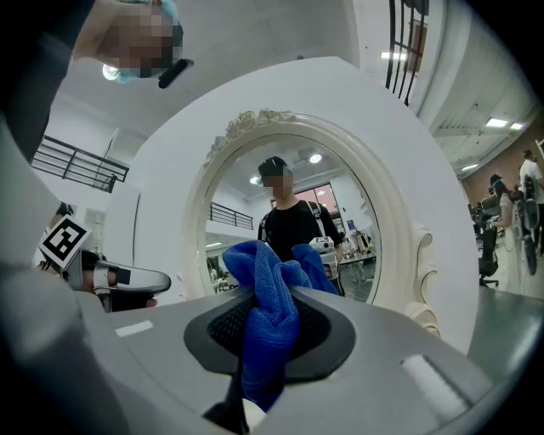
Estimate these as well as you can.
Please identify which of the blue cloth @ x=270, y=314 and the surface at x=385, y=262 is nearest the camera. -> the blue cloth @ x=270, y=314
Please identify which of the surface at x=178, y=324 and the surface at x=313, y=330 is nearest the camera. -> the surface at x=178, y=324
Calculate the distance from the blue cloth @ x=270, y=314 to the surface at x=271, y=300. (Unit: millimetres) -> approximately 10 millimetres
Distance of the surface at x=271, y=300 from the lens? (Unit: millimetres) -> approximately 82 millimetres
